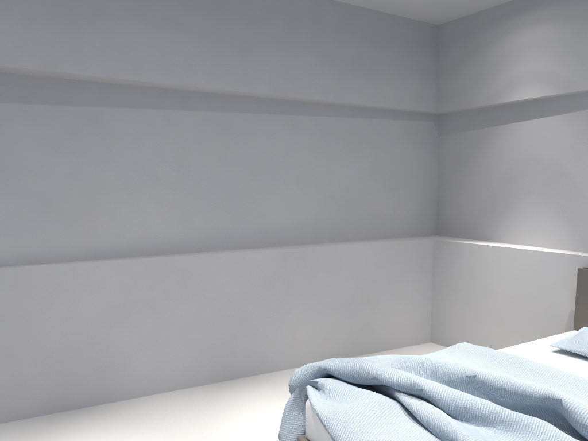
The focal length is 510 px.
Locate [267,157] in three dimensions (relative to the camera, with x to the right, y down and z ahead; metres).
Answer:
(-0.20, -0.47, 3.75)

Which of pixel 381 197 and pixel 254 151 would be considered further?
pixel 381 197

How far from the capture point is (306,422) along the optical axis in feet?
7.43

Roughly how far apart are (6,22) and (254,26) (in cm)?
150

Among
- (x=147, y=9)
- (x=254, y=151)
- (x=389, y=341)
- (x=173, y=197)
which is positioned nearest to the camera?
(x=147, y=9)

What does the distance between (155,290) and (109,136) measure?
3.32ft

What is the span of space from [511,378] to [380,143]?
2577 mm

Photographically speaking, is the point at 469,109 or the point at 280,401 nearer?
the point at 280,401

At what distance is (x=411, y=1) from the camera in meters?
3.85

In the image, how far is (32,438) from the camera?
2752 millimetres

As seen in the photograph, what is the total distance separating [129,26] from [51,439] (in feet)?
7.81

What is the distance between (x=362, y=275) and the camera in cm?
404

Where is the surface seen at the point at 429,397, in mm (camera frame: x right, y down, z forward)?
(536, 699, 2010)

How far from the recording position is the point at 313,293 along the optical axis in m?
3.84

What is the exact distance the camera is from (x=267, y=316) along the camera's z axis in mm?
3676

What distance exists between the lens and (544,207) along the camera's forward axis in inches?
148

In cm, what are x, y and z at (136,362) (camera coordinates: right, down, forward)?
(-101, 91, 326)

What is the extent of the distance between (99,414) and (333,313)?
1.78 meters

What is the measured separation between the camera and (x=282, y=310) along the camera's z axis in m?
3.73

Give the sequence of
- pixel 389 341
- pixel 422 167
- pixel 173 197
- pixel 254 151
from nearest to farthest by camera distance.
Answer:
1. pixel 173 197
2. pixel 254 151
3. pixel 389 341
4. pixel 422 167

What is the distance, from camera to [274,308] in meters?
3.70

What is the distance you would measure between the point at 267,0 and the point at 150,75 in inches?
40.5

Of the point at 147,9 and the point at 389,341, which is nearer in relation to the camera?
the point at 147,9
